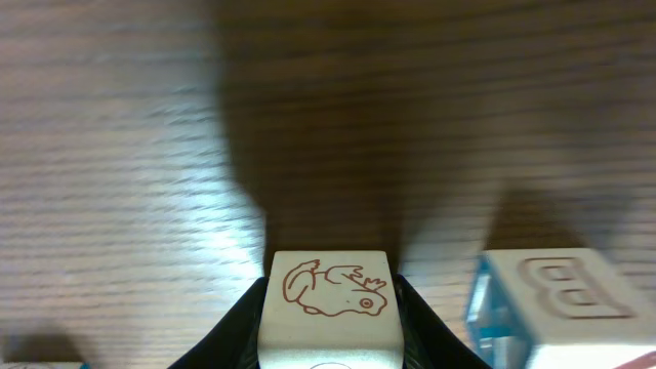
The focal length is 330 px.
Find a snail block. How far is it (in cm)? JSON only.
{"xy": [331, 322], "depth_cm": 7.2}
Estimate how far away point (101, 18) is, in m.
0.07
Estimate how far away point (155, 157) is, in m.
0.08
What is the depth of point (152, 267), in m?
0.10
